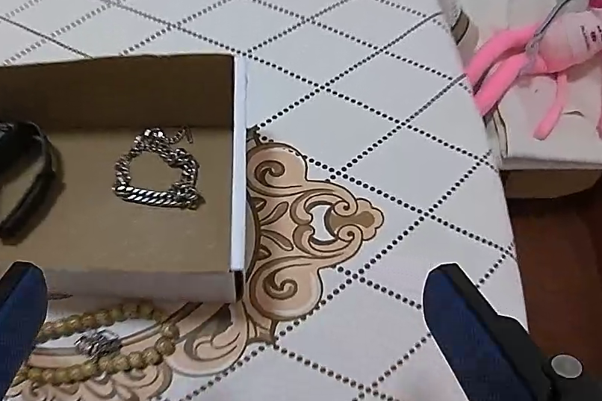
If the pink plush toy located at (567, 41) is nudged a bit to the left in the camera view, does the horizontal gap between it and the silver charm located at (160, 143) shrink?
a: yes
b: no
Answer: a
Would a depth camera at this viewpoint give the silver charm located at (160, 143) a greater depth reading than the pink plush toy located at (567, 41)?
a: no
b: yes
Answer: a
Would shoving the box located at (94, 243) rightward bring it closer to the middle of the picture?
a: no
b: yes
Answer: b
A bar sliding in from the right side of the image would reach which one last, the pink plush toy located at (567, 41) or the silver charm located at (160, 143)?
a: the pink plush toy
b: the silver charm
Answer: b
